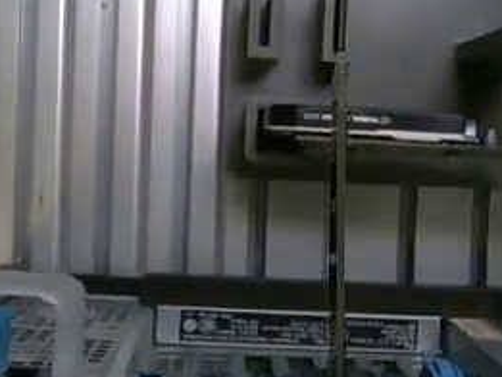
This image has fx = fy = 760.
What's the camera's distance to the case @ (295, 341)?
0.380 m
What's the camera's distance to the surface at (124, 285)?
0.388 m
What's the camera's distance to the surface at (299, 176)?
0.391 m
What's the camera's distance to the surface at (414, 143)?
0.313 m
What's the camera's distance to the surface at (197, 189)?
0.393 m
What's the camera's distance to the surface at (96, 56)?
0.386 m
